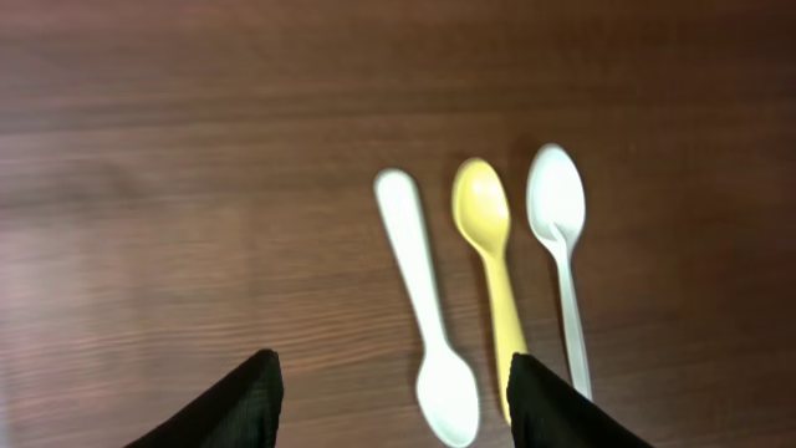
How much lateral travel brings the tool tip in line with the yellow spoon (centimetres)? right by 5.0cm
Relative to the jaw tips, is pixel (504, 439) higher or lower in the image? lower
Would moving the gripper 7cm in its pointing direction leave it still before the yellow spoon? yep
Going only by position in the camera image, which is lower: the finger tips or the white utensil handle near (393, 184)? the finger tips
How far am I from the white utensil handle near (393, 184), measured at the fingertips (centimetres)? about 15.4cm
